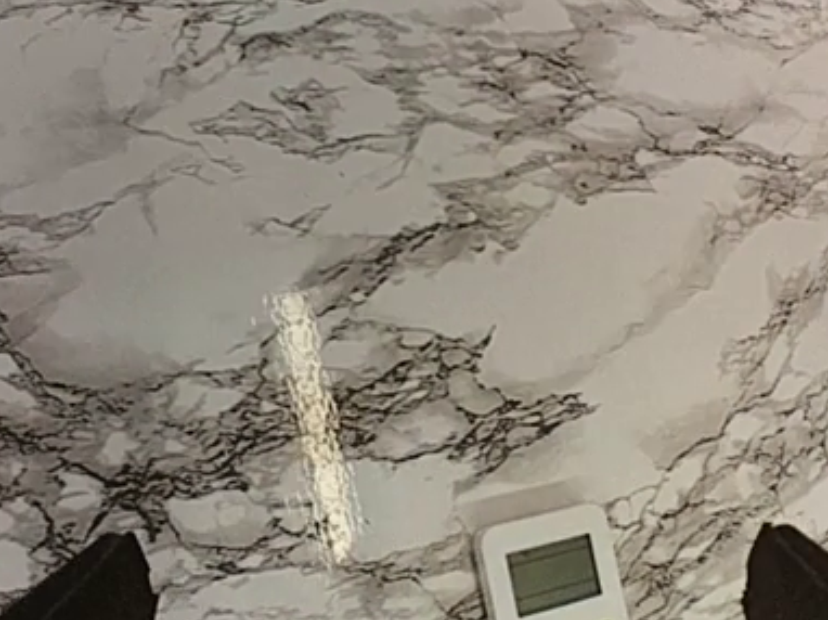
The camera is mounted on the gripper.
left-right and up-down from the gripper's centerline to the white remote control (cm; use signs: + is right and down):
+4.3, +16.1
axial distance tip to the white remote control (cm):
11.0
